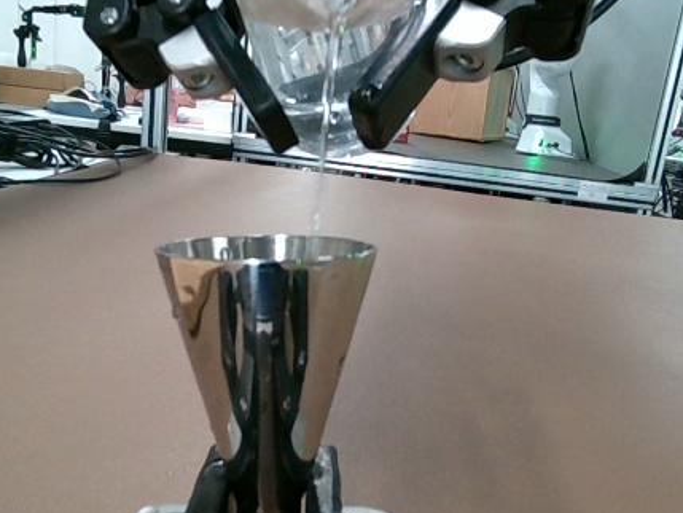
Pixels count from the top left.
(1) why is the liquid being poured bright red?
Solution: It isn't red, it's clear.
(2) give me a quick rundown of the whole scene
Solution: A gripper holds a clear container and pours a thin stream of clear liquid toward a shiny metal jigger, which is held from below by black fingers. They're over a brown tabletop. Behind it are a metal-framed workspace with a wooden box and white equipment, plus a pile of black cables on the left.
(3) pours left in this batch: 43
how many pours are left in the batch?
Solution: 43 pours
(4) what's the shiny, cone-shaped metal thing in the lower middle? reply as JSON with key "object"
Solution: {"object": "jigger"}
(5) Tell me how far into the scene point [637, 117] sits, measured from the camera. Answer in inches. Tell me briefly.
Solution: Relative to the camera, point [637, 117] sits at a depth of 76.6 in.
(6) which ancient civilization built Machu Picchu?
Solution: Machu Picchu was built by the Inca in the 15th century.
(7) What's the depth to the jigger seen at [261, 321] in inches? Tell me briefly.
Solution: Looking through the camera, the jigger seen at [261, 321] is about 4.2 in away.
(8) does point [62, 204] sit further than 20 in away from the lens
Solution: yes
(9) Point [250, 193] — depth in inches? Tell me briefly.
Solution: From where the picture was taken, point [250, 193] is about 35.8 in away.
